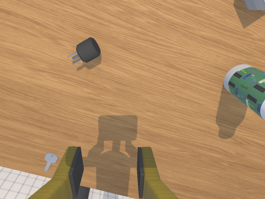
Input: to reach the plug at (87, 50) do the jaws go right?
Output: No.
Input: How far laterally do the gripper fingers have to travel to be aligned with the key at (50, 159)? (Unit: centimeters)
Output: Left: 15.2 cm.
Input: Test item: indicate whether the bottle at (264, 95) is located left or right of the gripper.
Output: Right.
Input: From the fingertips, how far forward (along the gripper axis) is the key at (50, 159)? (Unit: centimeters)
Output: Roughly 18.4 cm.
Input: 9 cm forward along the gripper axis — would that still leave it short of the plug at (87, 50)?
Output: Yes.
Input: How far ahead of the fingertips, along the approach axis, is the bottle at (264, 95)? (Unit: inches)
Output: Roughly 3.9 in.
